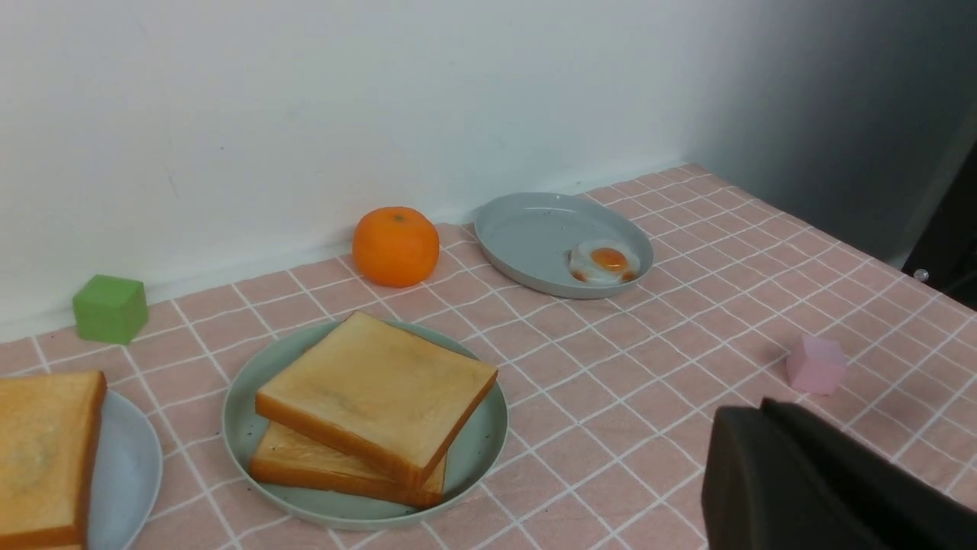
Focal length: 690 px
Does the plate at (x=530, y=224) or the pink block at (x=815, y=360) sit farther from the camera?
The plate.
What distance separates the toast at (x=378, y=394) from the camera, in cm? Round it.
45cm.
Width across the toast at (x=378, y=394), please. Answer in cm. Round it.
12cm.
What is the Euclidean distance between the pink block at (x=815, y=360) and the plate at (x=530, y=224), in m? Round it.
0.32m.
